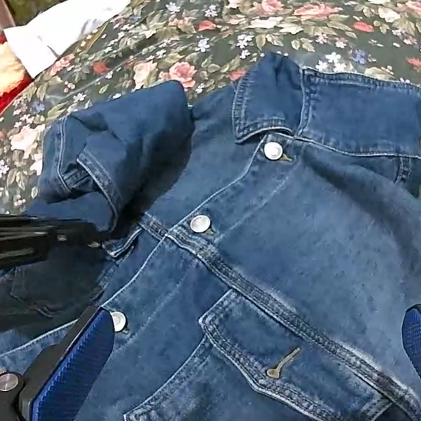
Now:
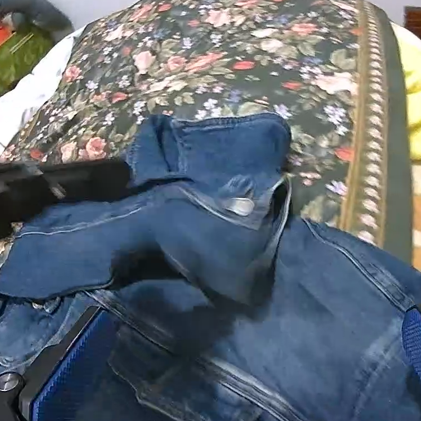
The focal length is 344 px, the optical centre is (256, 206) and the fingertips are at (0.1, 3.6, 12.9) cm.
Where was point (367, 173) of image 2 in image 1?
out of view
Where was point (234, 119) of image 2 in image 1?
[375, 80]
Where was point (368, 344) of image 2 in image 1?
out of view
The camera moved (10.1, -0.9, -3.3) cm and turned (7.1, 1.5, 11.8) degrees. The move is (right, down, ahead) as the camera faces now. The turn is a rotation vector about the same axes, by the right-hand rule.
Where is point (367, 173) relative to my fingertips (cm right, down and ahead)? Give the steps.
Same point in image 1: out of view, so can't triangulate
Depth: about 32.4 cm
Right of the camera: about 10.8 cm
Down from the camera: about -3.2 cm
From the fingertips = (right, down, depth) - fingertips = (10.8, -3.2, 32.4) - (0.1, 3.6, 12.9) = (10.7, -6.8, 19.5) cm
Between the fingers? no
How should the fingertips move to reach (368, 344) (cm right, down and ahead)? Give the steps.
Same point in image 1: out of view, so can't triangulate
Depth: about 19.9 cm
Right of the camera: about 7.2 cm
Down from the camera: about 8.8 cm
From the fingertips = (right, down, depth) - fingertips = (7.2, 8.8, 19.9) - (0.1, 3.6, 12.9) = (7.1, 5.2, 7.0) cm
Between the fingers? no
